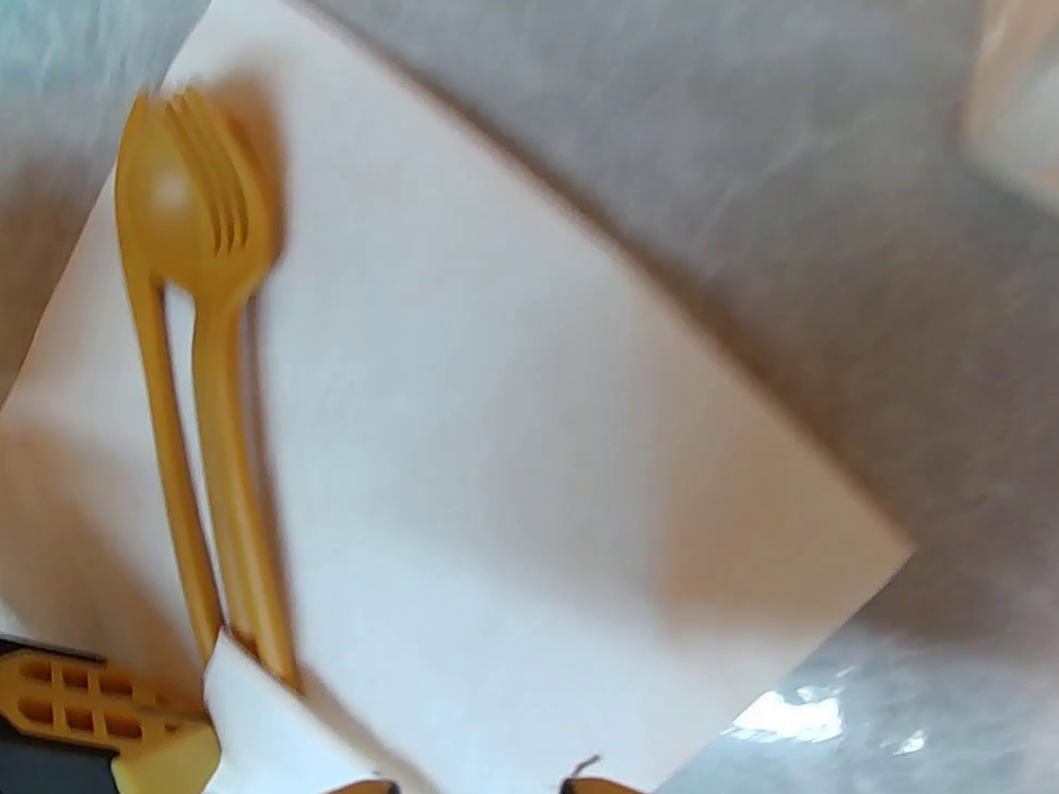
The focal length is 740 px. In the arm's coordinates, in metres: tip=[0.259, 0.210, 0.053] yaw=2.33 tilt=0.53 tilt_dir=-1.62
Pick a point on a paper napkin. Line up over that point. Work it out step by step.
Paper napkin: pixel (518, 434)
Spot straight below the gripper: (575, 648)
Gap right in the picture ≈ -0.012 m
Gap up in the picture ≈ 0.041 m
Picture right, in the arm's axes = (cos(yaw), sin(yaw)) = (cos(2.33), sin(2.33)) = (-0.688, 0.725)
Picture up, in the arm's axes = (-sin(yaw), cos(yaw)) = (-0.725, -0.688)
Move = gap right × picture right + gap up × picture up = -0.012 × (-0.688, 0.725) + 0.041 × (-0.725, -0.688) = (-0.021, -0.037) m
Target = tip + move = (0.259, 0.210) + (-0.021, -0.037) = (0.238, 0.173) m
Distance to move = √((-0.021)² + (-0.037)²) = 0.043 m
Lined up to begin with (within 0.02 m)? 0.043 ≥ 0.02, so no
